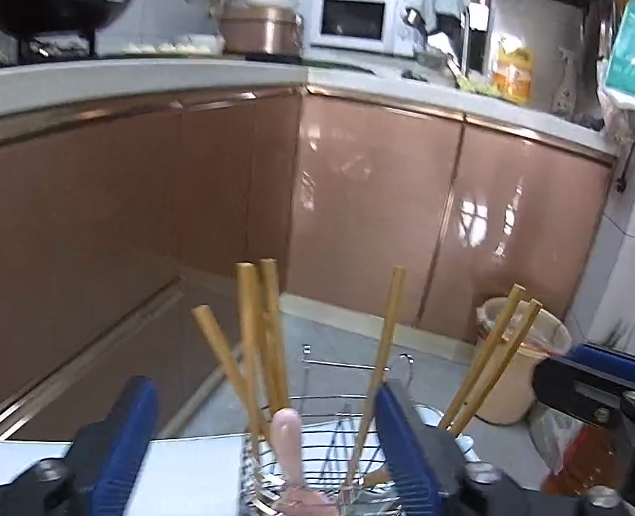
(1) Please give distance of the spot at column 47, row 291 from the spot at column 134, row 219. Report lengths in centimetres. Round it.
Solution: around 19 centimeters
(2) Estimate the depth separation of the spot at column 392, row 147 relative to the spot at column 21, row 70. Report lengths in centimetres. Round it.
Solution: around 83 centimeters
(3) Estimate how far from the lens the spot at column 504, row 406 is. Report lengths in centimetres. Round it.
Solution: around 107 centimeters
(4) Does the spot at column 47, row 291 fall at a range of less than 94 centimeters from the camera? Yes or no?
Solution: yes
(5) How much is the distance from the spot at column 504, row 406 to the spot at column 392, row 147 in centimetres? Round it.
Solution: around 77 centimeters
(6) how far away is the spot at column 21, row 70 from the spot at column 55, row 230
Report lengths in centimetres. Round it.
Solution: around 20 centimeters
